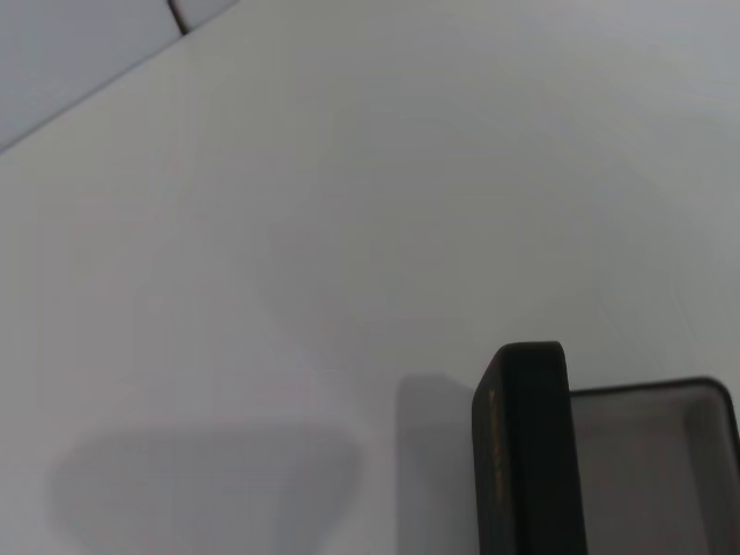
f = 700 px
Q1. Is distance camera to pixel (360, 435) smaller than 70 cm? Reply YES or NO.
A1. YES.

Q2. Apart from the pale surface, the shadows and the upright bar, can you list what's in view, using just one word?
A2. Tray

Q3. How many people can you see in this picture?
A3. There are no people in view.

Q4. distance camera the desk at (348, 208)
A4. 54.9 cm.

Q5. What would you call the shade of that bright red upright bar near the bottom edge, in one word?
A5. Black

